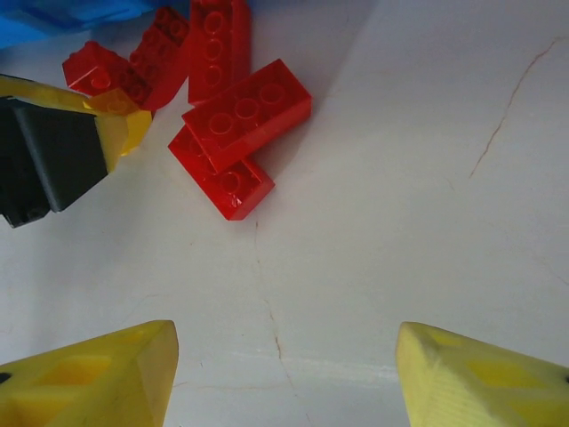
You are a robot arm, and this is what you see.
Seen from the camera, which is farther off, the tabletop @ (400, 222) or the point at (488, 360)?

the tabletop @ (400, 222)

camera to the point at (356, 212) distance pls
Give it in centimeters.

roughly 19.6 cm

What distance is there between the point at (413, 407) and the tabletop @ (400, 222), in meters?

roughly 0.116 m

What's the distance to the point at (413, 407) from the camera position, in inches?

roughly 3.3 in

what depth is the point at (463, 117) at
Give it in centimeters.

roughly 17.6 cm

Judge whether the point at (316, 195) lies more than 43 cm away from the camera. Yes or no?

no

